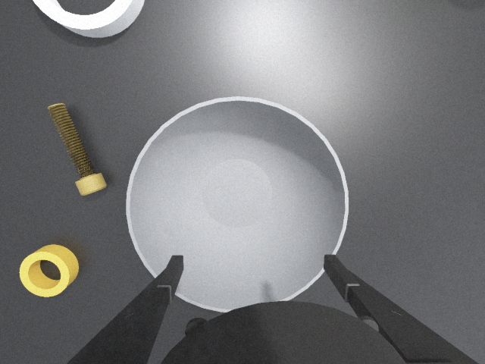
Operator: From the camera's perspective on the wrist, up or down to point at the roll of tape seen at (39,279)?
Robot: down
Operator: How far forward of the tool tip is the roll of tape seen at (39,279), along the tool axis in centimetres? Just the number.
Robot: 16.2
Operator: Operator question: how far should I jog the arm left/right and up/down to center on the bolt in centimetres? Just the number. Use signs: + is right and down.
Robot: [-15.9, -4.3]
Operator: How much does the wrist need to advance for the fingertips to be even with the bolt in centimetres? Just the number.
Robot: 15.5
Operator: Give the horizontal offset in the image from the fingertips to the bowl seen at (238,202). Measure in centimetres. Just the number. Use signs: + is right.
Robot: -0.5
